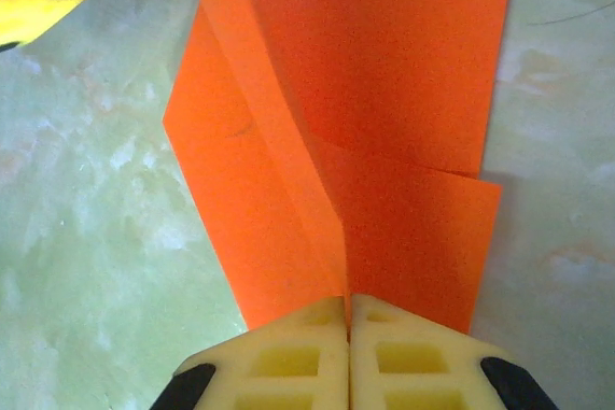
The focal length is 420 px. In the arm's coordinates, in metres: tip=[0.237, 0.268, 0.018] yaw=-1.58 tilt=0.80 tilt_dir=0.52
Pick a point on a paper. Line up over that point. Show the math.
Paper: pixel (348, 30)
Where the gripper would land: (361, 312)
Offset right in the image ≈ 0.001 m
Offset up in the image ≈ 0.071 m
Image right, in the arm's axes = (cos(yaw), sin(yaw)) = (cos(-1.58), sin(-1.58)) = (-0.009, -1.000)
Image up, in the arm's axes = (-sin(yaw), cos(yaw)) = (1.000, -0.009)
Move = offset right × image right + offset up × image up = 0.001 × (-0.009, -1.000) + 0.071 × (1.000, -0.009) = (0.071, -0.002) m
Goal = tip + move = (0.237, 0.268) + (0.071, -0.002) = (0.308, 0.266) m
Distance to move = √(0.071² + (-0.002)²) = 0.071 m
Already lined up (within 0.02 m)? 0.071 ≥ 0.02, so no
